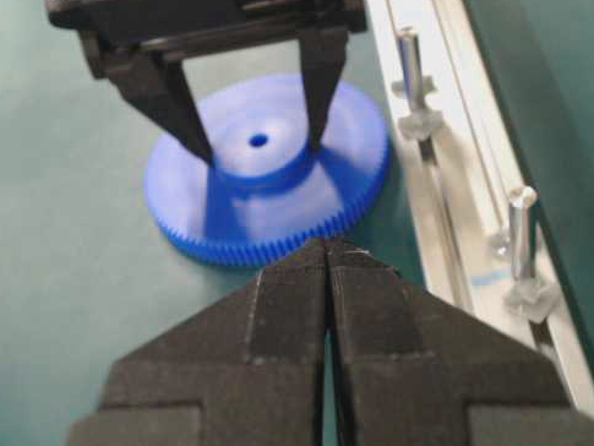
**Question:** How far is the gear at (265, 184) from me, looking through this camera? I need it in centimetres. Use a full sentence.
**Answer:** The distance from the camera to the gear at (265, 184) is 44.1 cm.

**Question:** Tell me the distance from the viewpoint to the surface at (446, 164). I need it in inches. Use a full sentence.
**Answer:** The surface at (446, 164) lies at roughly 16.4 in from the camera.

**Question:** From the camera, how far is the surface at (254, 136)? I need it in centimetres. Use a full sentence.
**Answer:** The surface at (254, 136) has a depth from the camera of 46.8 cm.

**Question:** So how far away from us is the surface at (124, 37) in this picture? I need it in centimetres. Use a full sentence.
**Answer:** The range from the camera to the surface at (124, 37) is 34.3 cm.

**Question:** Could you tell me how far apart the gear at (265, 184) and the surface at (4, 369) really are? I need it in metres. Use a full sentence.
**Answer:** Measured point to point, the gear at (265, 184) and the surface at (4, 369) are 0.170 m apart.

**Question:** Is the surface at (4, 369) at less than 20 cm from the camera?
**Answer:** no

